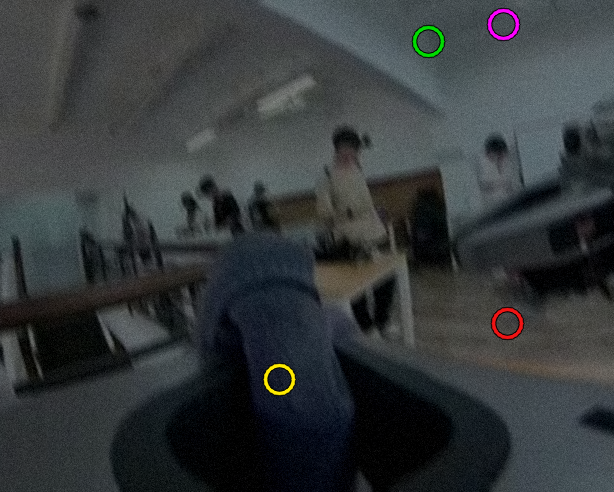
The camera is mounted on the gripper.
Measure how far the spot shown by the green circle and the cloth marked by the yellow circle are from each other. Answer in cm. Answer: 451 cm
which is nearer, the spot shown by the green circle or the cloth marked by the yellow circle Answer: the cloth marked by the yellow circle
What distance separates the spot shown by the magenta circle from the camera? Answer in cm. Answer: 273 cm
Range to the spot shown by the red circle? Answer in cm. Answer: 208 cm
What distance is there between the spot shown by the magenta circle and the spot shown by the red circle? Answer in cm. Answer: 369 cm
